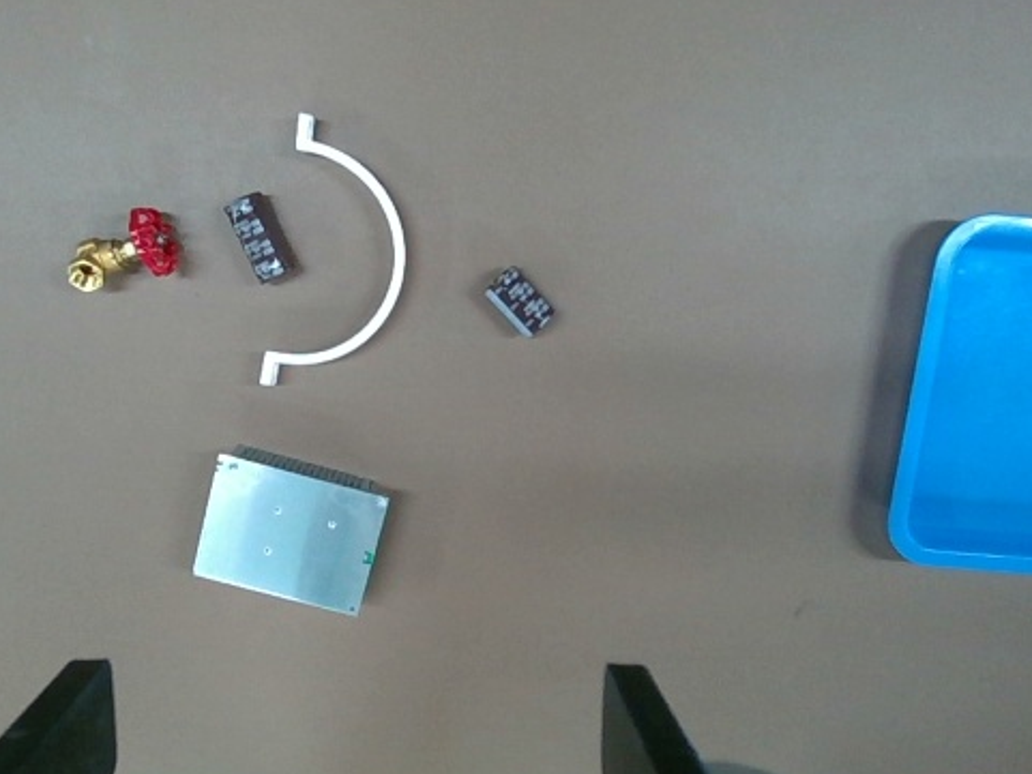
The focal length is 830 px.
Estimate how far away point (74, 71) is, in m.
0.606
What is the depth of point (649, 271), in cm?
62.4
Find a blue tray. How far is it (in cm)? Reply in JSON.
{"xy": [992, 483], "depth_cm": 63.8}
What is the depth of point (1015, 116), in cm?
60.1
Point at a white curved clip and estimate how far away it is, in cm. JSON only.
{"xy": [305, 144], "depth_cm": 59.4}
